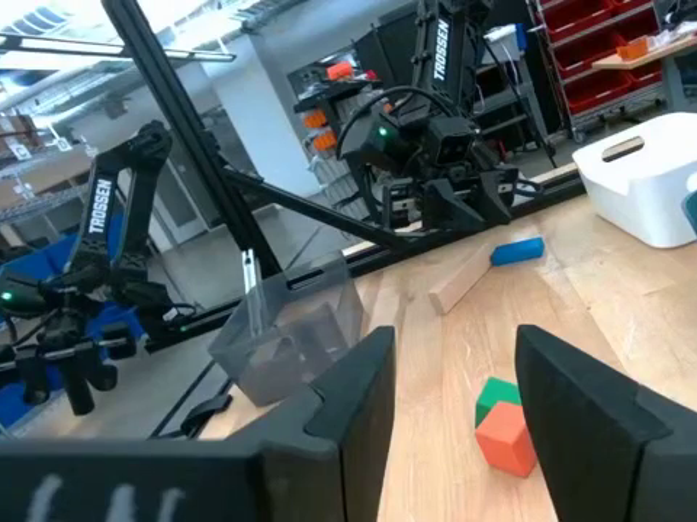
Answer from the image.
tool-frame move to the red block = 46 millimetres to the right, 144 millimetres down, 137 millimetres forward
